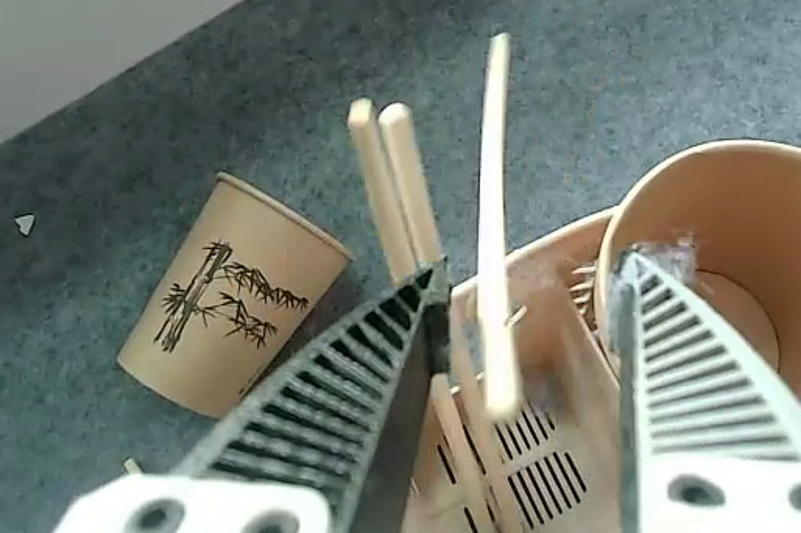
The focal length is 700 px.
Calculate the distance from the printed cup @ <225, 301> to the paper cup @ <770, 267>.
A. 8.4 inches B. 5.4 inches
A
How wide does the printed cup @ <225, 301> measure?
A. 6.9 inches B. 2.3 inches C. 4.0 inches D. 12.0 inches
B
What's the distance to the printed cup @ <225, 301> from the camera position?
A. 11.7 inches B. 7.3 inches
A
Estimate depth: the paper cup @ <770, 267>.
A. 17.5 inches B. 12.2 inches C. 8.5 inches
C
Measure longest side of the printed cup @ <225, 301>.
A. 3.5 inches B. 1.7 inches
A
